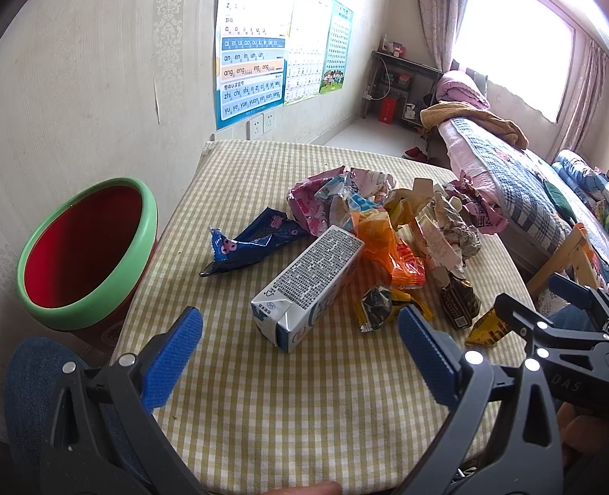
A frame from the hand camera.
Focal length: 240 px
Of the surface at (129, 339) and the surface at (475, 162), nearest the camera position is the surface at (129, 339).
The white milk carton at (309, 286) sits 18.1 centimetres from the camera.
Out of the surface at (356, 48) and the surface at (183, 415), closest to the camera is the surface at (183, 415).
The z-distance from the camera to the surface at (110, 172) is 37.1 centimetres.
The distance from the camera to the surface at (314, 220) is 29.0 centimetres.
